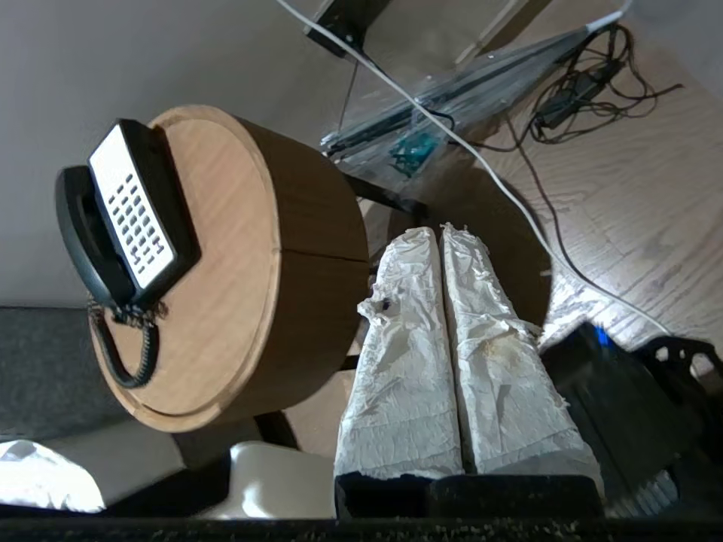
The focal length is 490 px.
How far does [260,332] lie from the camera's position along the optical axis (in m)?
0.508

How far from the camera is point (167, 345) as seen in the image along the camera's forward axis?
2.020ft

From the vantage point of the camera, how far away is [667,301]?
2.633ft

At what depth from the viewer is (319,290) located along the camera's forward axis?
553 mm

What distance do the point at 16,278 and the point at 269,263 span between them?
0.664 metres

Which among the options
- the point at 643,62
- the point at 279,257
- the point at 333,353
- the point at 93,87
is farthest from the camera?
the point at 643,62

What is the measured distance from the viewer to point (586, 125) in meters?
0.881

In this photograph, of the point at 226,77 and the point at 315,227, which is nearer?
the point at 315,227

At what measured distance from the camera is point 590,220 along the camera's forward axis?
2.879 ft

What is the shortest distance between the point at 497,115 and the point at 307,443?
2.954 ft

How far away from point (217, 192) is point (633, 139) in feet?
2.357

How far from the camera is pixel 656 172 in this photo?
81.2 cm

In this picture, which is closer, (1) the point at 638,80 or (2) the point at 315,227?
(2) the point at 315,227

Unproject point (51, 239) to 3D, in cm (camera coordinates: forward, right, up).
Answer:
(87.7, -54.1, 5.4)

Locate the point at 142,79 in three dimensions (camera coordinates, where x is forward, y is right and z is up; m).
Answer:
(0.715, -0.314, 0.275)

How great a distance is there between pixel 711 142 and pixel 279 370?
2.552 ft

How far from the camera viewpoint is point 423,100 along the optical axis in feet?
3.027
